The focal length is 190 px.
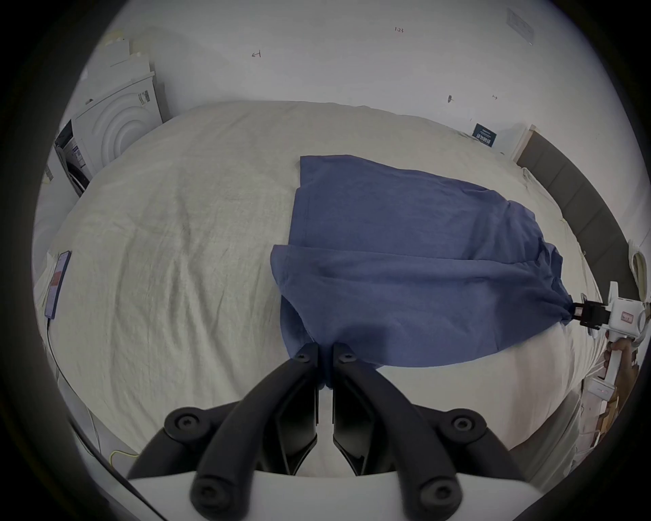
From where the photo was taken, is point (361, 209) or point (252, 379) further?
point (361, 209)

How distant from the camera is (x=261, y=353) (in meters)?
0.154

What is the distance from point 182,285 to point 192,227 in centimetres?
8.8

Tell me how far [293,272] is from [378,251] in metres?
0.103

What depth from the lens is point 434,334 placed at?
0.163 metres

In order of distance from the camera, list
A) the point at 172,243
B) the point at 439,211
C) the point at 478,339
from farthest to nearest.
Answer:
the point at 439,211, the point at 172,243, the point at 478,339

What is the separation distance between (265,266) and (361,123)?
0.560 meters

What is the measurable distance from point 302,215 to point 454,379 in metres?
0.261

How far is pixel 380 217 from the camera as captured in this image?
10.03 inches

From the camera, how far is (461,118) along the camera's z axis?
0.682 m

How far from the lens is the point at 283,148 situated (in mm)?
340

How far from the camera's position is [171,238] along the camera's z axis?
20.5cm

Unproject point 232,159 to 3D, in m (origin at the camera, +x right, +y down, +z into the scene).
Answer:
(-0.181, -0.196, 0.309)

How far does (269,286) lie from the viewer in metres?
0.189

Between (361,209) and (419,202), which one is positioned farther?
(419,202)

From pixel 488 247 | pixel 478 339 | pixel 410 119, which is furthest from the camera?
pixel 410 119

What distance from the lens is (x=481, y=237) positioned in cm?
24.9

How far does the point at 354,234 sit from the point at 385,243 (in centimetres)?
4.0

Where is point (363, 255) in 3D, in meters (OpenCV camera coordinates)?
(0.040, -0.006, 0.201)

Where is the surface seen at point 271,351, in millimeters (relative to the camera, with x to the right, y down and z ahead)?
(-50, 81, 156)

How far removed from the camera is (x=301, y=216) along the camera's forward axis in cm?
23.9

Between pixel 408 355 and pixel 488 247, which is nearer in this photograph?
pixel 408 355

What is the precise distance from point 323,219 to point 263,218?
0.254ft
